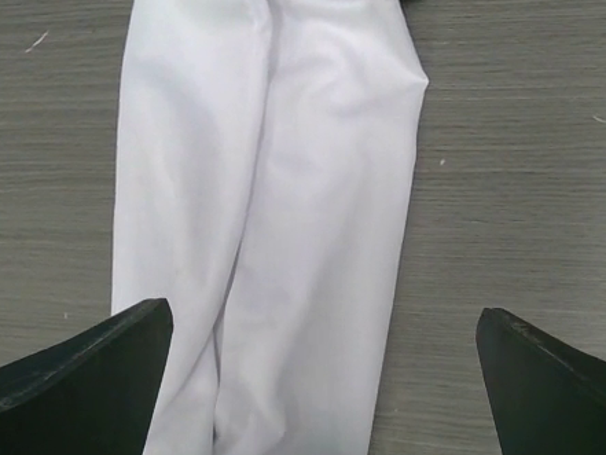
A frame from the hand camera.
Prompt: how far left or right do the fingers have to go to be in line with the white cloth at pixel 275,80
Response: left: 34 mm

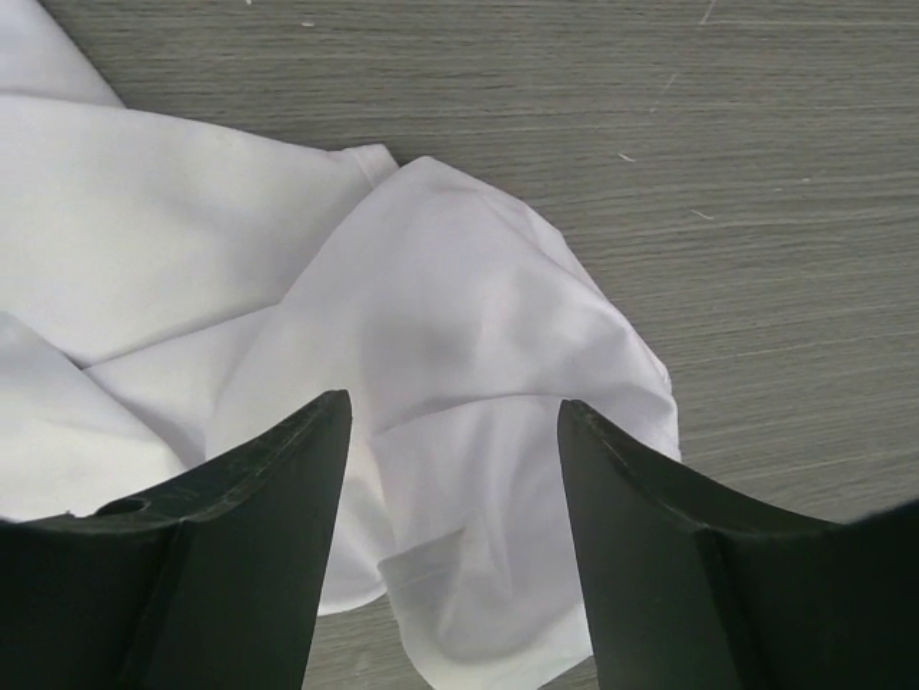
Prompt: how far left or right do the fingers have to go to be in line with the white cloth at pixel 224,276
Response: left: 87 mm

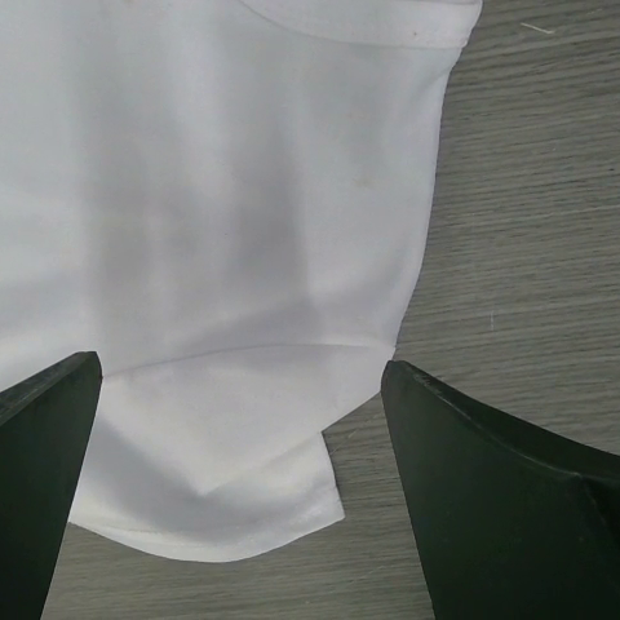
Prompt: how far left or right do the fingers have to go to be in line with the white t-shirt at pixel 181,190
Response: left: 24 mm

